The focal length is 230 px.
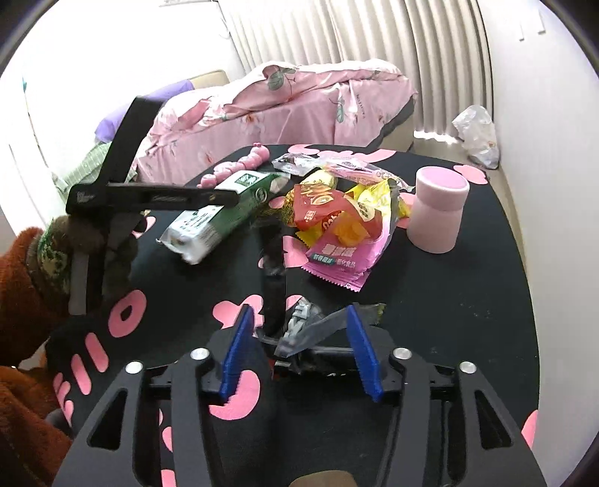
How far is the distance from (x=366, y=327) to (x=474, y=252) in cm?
16.6

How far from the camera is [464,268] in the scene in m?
0.167

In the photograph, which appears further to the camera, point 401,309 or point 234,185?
point 234,185

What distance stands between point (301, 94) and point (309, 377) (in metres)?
0.610

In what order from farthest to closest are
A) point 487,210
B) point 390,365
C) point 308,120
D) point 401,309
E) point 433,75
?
point 433,75
point 308,120
point 487,210
point 401,309
point 390,365

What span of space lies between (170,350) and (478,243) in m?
0.300

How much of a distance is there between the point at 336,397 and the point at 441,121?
227.6 cm

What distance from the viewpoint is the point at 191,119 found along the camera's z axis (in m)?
0.685

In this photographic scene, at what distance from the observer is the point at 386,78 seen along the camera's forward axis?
82.4cm

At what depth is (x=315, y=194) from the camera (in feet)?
0.577

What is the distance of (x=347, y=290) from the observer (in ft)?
0.569

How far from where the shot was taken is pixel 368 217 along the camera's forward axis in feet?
0.516

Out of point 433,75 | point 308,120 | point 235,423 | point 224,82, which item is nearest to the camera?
point 235,423

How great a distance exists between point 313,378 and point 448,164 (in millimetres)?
389

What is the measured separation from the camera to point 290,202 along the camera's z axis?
201 millimetres

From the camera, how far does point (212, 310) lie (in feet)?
0.583

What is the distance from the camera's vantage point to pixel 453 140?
155.4 cm

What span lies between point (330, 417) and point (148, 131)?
0.241m

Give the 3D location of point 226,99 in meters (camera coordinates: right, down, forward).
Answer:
(-0.222, -0.461, 0.565)

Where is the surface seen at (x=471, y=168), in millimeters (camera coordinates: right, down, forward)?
(304, -147, 307)

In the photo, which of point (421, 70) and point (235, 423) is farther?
point (421, 70)

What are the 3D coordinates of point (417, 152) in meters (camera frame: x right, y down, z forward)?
(0.873, -0.737, 1.449)

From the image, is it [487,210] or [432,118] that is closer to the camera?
[487,210]
